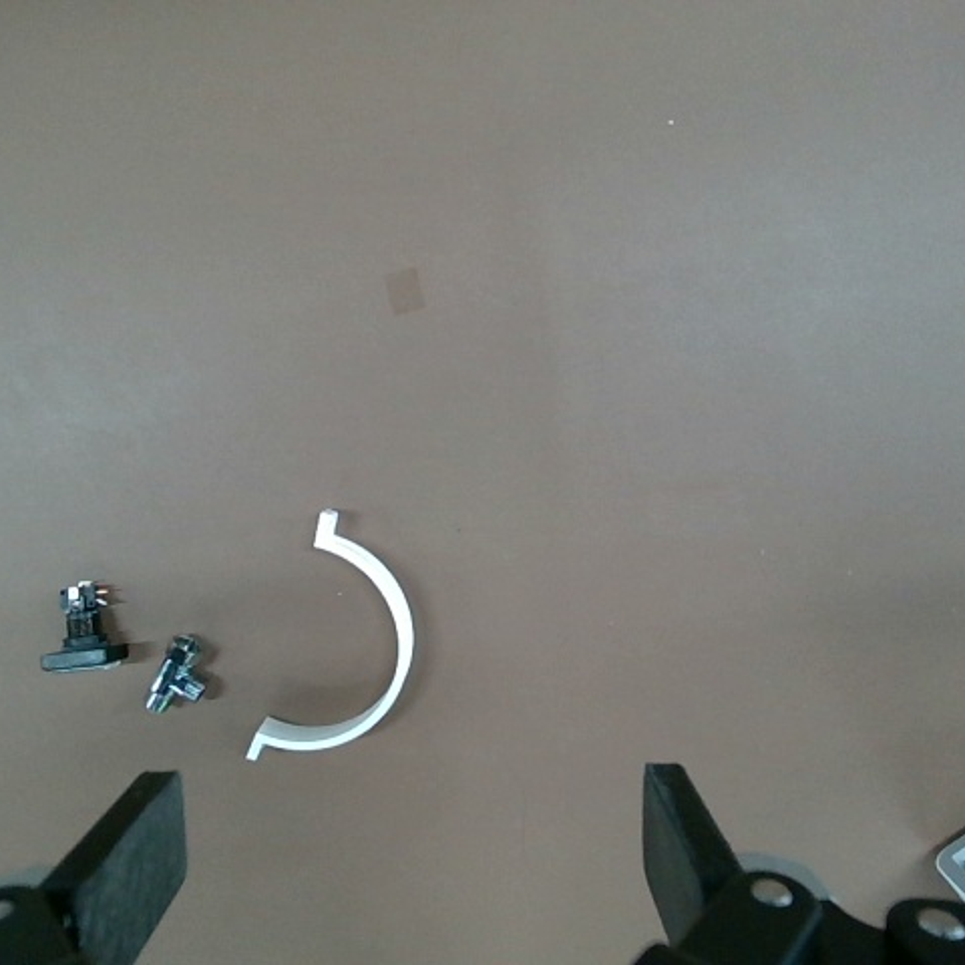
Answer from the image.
How far must the jaws travel forward to reach the level of the white curved strip (m)?
0.399 metres
Which way should the end effector shift to line up with the white curved strip, left or right?
left
